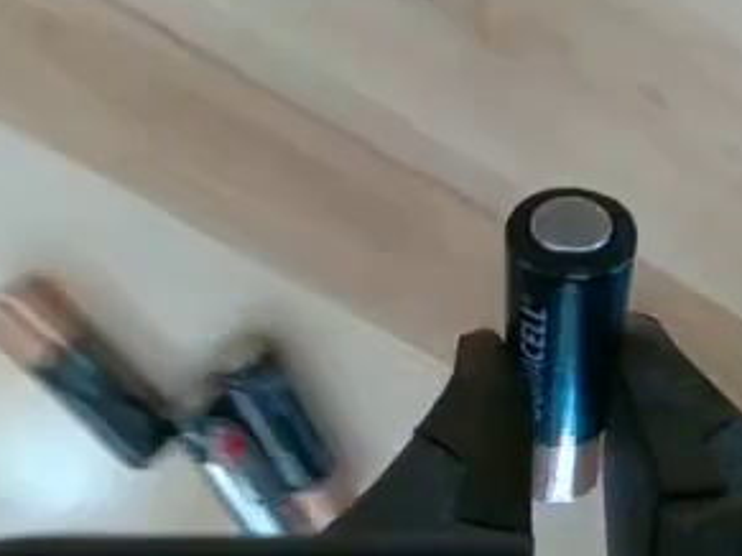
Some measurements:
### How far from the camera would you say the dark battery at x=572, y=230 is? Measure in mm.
86 mm

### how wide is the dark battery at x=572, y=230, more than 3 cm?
No

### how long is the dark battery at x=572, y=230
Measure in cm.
3.2 cm

